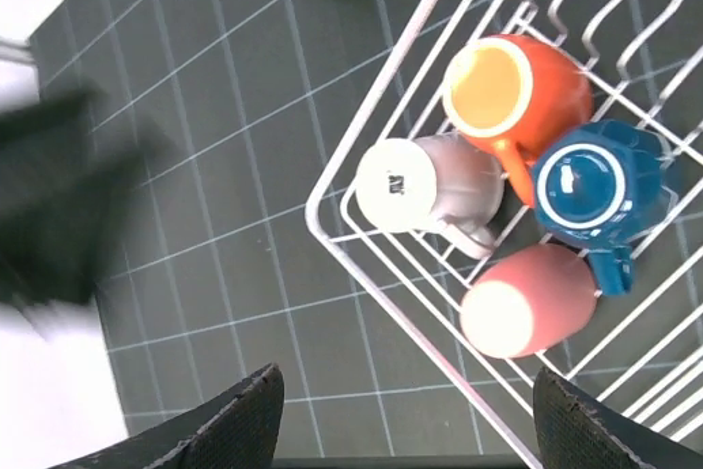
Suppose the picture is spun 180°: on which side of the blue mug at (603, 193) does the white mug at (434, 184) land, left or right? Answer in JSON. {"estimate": "right"}
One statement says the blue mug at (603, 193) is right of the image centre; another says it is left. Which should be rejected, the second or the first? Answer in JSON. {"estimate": "the second"}
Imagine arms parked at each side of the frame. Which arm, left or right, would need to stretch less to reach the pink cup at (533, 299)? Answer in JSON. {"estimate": "right"}
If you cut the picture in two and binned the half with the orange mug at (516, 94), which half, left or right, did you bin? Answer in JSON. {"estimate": "right"}
